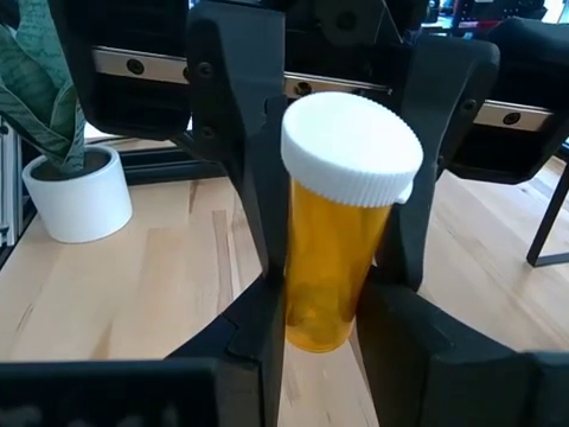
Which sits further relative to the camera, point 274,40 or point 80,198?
point 80,198

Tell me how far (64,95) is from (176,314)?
228mm

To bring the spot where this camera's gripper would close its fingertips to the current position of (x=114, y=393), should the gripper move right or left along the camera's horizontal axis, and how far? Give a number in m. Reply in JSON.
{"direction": "left", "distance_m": 0.027}

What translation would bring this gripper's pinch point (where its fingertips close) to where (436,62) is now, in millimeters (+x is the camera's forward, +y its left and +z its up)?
(16, -39, 68)

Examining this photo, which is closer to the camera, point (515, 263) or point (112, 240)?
point (515, 263)

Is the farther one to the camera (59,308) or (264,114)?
(59,308)

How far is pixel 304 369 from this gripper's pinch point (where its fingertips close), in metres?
0.204

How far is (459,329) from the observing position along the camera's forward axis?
0.224 feet

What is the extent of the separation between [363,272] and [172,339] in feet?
0.857

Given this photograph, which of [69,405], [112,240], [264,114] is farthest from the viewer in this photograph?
[112,240]

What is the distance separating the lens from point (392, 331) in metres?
0.074

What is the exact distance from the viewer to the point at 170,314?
0.334m

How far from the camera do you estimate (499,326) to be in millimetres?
316

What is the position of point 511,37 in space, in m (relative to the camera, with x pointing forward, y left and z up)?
(0.134, -0.080, 0.062)

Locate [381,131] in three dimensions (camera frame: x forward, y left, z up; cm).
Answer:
(7.6, -1.9, 1.6)

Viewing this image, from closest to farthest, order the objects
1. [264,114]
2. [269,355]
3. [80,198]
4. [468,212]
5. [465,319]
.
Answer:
[269,355]
[264,114]
[465,319]
[80,198]
[468,212]

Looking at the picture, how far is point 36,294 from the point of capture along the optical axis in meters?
0.355

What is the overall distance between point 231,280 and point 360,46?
279 millimetres

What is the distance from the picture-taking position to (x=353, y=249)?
0.084 meters

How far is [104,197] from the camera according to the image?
0.413 m

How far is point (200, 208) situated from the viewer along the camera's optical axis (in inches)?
18.72

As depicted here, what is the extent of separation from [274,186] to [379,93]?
0.170ft

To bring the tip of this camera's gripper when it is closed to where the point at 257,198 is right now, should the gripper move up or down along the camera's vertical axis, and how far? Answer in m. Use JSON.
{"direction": "up", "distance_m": 0.023}

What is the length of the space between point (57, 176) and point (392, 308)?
42.4 centimetres

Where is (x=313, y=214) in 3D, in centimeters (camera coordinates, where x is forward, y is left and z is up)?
(7.8, -0.6, 0.0)

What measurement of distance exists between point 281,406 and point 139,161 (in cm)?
41.2

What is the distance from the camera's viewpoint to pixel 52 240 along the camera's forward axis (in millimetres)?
425
